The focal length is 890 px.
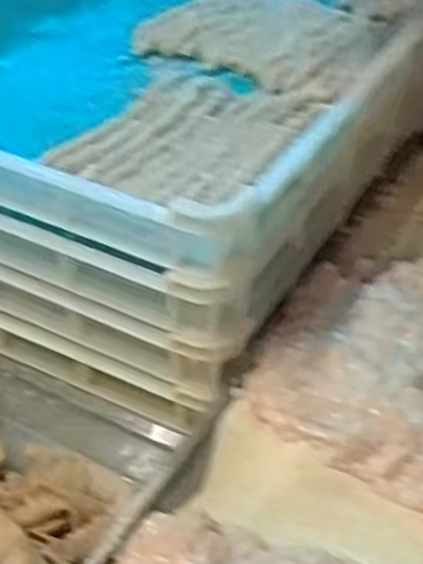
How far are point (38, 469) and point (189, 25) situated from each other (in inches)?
18.18

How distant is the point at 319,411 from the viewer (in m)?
0.67

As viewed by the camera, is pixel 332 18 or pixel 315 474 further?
pixel 332 18

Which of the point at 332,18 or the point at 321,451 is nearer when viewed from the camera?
the point at 321,451

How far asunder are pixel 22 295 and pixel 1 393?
3.80 inches

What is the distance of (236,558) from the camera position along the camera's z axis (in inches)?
21.89

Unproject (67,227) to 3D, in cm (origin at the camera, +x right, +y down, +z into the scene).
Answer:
(-11.3, -4.2, 69.7)

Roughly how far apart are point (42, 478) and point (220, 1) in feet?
1.74

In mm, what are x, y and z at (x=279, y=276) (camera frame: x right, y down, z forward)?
(55, -3, 747)

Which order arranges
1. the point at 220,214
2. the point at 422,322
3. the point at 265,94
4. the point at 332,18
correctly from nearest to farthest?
the point at 220,214 → the point at 422,322 → the point at 265,94 → the point at 332,18

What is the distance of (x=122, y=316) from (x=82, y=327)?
0.223ft

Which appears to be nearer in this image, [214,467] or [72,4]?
[214,467]

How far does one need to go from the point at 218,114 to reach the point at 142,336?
21.3 centimetres

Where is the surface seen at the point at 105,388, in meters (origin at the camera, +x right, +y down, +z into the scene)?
(-0.096, 0.096, 0.796)

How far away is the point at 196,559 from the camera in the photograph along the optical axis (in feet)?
1.79

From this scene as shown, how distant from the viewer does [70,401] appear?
80.3cm

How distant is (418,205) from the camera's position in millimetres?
894

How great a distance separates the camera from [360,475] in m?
0.64

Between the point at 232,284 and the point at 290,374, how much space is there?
86mm

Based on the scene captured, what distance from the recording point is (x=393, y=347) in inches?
27.84

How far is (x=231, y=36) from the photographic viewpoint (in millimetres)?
896

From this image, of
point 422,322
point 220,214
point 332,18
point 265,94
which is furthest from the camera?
point 332,18

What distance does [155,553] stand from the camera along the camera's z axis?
0.57 meters
